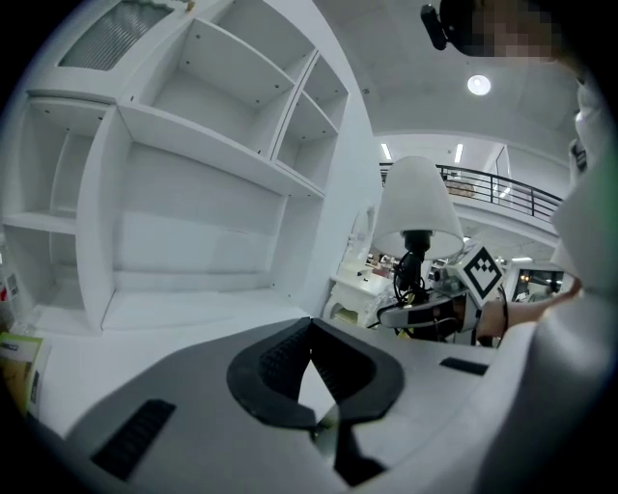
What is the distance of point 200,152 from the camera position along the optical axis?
0.341 meters

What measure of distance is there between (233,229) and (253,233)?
10.2 cm

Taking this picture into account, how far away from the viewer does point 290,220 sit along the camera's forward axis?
0.726 meters

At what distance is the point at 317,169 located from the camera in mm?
626

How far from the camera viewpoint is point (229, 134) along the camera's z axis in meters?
0.452

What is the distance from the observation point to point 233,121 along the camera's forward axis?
44.0cm

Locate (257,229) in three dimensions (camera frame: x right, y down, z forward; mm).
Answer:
(-250, -86, 681)

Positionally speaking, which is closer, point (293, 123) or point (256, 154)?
point (256, 154)

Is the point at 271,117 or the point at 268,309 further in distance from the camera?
the point at 268,309

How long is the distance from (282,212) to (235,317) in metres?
0.550

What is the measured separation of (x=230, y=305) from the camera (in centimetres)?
50.8

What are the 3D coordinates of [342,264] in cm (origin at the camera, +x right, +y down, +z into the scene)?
(34.8, 18.8, 149.2)

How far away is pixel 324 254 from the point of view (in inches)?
46.78

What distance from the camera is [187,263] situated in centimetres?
47.2

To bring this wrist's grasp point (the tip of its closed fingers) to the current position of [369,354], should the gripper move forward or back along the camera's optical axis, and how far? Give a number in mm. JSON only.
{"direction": "back", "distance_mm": 58}

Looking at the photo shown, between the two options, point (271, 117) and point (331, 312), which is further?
point (331, 312)

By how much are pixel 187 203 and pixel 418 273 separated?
686mm

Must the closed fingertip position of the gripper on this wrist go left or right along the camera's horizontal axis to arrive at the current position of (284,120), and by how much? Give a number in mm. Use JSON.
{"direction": "left", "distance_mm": 85}

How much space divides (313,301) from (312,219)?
876mm

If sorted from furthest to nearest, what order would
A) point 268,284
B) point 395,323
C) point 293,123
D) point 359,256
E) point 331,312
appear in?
point 359,256
point 331,312
point 268,284
point 293,123
point 395,323

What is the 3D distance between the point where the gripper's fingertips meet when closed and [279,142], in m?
0.472

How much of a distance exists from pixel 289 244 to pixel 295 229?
0.086 m

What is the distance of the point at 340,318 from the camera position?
136.4 centimetres

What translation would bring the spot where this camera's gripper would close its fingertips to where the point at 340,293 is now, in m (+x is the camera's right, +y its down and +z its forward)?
(0.290, 0.393, 1.223)

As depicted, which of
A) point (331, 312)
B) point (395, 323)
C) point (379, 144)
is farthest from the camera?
point (379, 144)

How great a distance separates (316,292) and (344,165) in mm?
1099

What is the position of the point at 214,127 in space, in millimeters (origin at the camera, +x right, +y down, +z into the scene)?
(-356, -453, 403)
